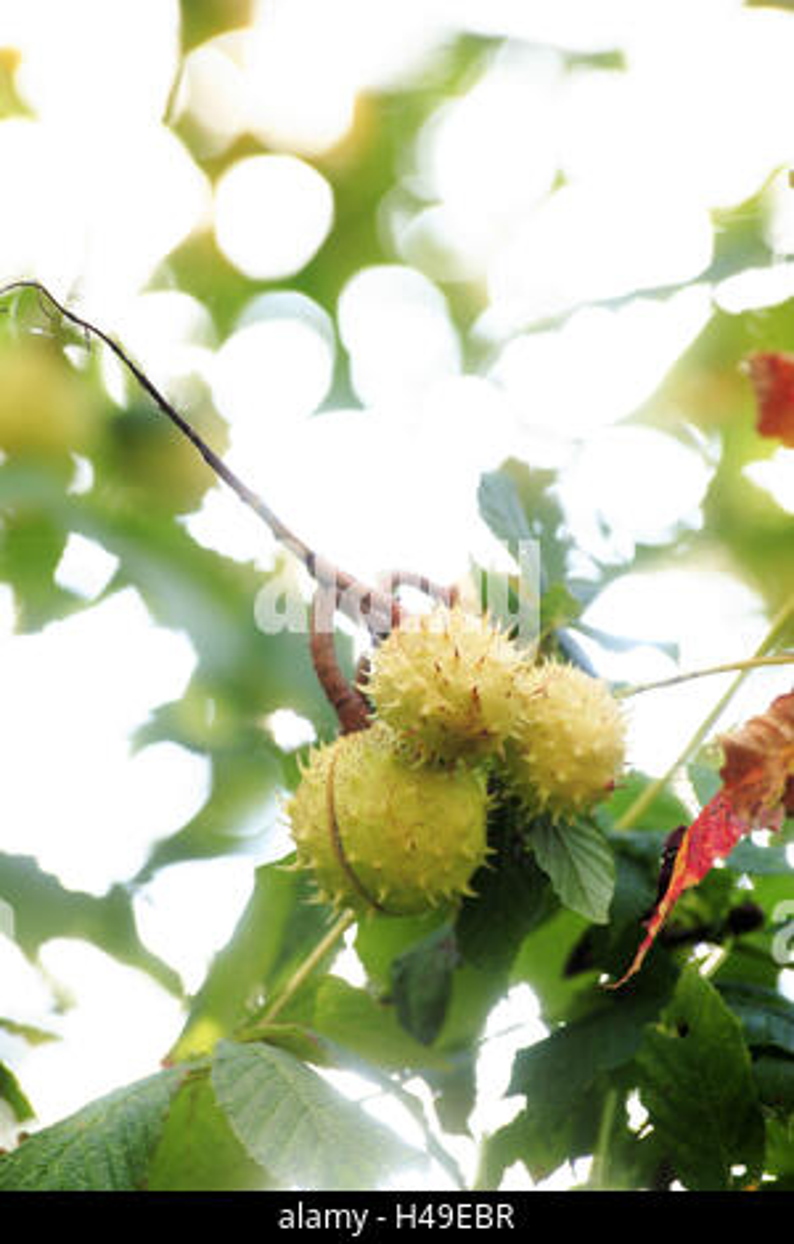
Need to know the nearer one: the thin twig near (332, 668) or the spot at pixel (295, 893).
the thin twig near (332, 668)
Need the farther of the red-tinged leaf near (692, 864) and the spot at pixel (70, 416) from the camera.
the spot at pixel (70, 416)
How far is the green leaf near (702, 1089) from where the picture was taken (cm)?
55.2 centimeters
depth from camera for the spiky chestnut husk near (387, 827)
[cm]
57.4 centimeters
